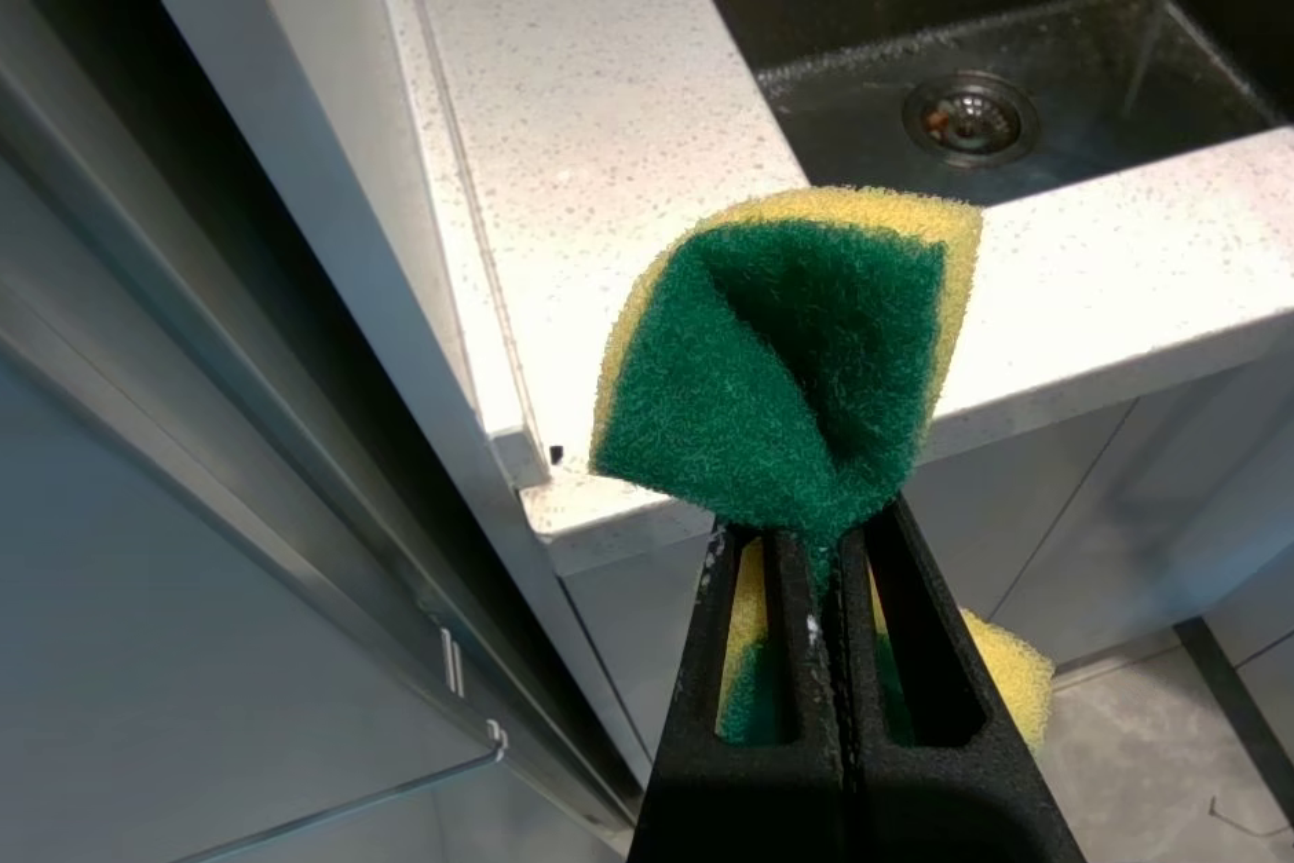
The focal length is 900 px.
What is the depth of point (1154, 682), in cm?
119.4
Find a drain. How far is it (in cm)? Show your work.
Pixel: (969, 112)
Endpoints: (905, 118), (1038, 118)
Size in the image = 1038 - 905 = 133 px
True size ≈ 11.7 cm
Depth = focal length · true size / size in the image = 900 · 11.7 / 133 = 79.2 cm
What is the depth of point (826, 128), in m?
0.775
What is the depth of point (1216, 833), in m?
1.105
